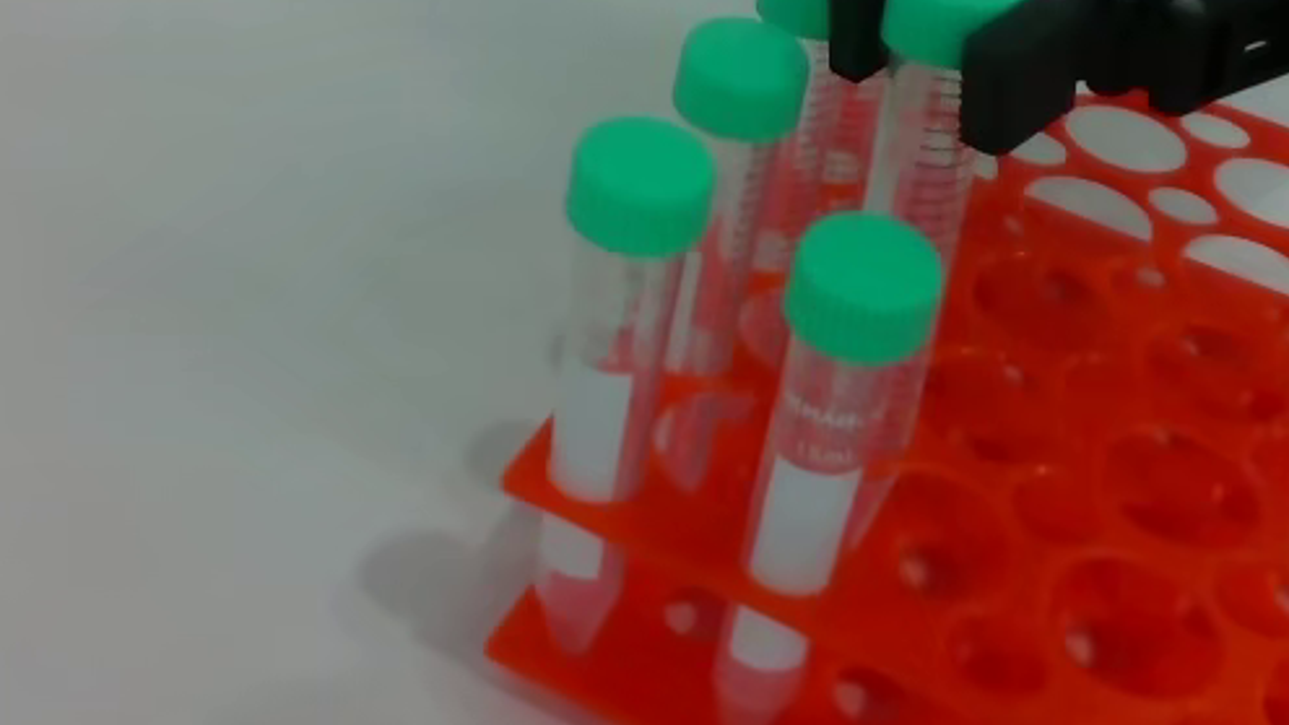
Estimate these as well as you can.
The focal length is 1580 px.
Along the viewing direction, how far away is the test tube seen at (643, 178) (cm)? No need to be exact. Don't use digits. Twenty-two centimetres
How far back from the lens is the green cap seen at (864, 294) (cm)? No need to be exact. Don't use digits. Twenty-one centimetres
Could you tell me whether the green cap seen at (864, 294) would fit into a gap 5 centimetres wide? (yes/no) Yes
